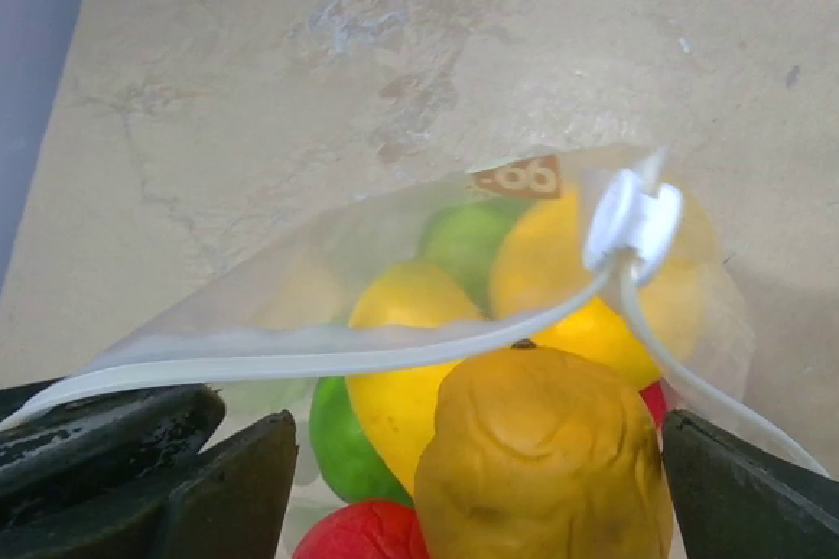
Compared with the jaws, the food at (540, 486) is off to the right.
